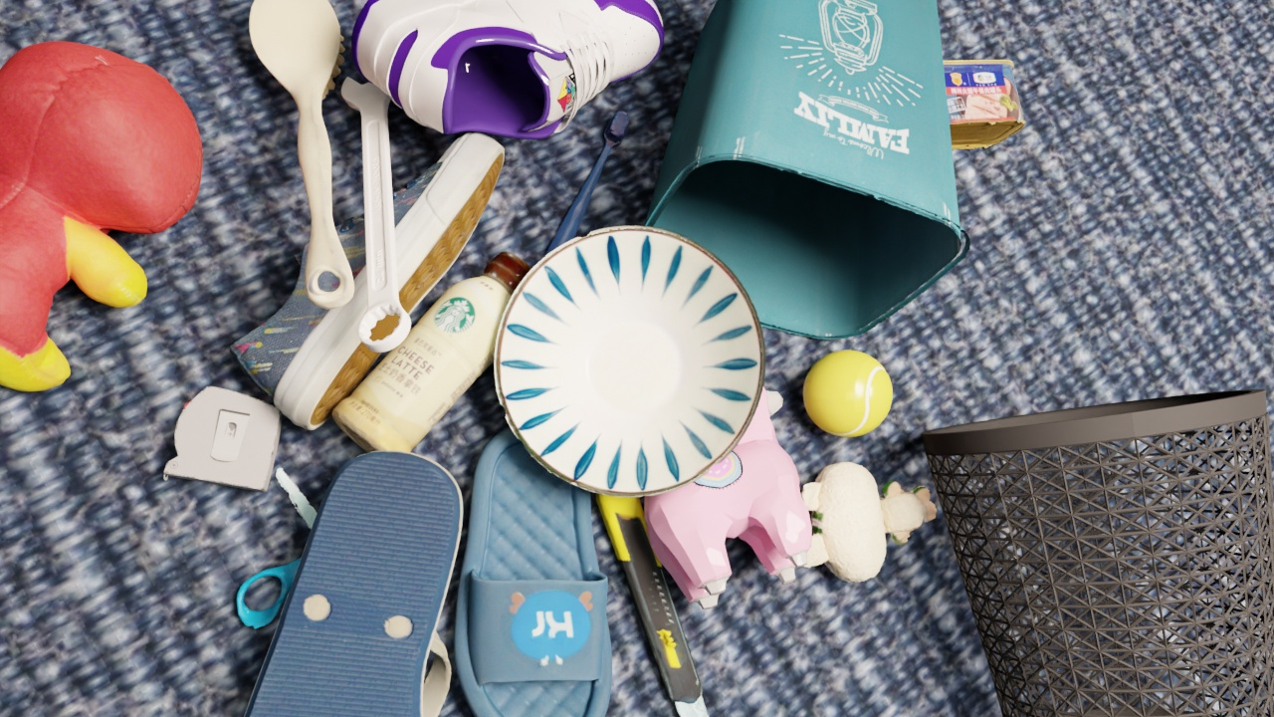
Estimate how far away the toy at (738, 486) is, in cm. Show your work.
Edges: (763, 390), (804, 561)
True size across the view ≈ 12.2 cm
Size in pixels = √((804 − 763)² + (561 − 390)²) = 176 px
Focal length ≈ 910 px
Depth = focal length × true size / size in pixels = 910 × 12.2 / 176 = 63.1 cm
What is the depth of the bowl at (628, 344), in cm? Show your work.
Edges: (493, 361), (763, 361)
True size across the view ≈ 18.5 cm
Size in pixels = 763 − 493 = 270 px
Depth = focal length × true size / size in pixels = 910 × 18.5 / 270 = 62.4 cm
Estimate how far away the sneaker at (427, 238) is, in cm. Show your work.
Edges: (498, 142), (266, 394)
True size across the view ≈ 22.7 cm
Size in pixels = √((498 − 266)² + (394 − 142)²) = 343 px
Depth = focal length × true size / size in pixels = 910 × 22.7 / 343 = 60.2 cm
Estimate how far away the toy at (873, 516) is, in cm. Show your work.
Edges: (806, 508), (936, 508)
True size across the view ≈ 9.5 cm
Size in pixels = 936 − 806 = 130 px
Depth = focal length × true size / size in pixels = 910 × 9.5 / 130 = 66.5 cm
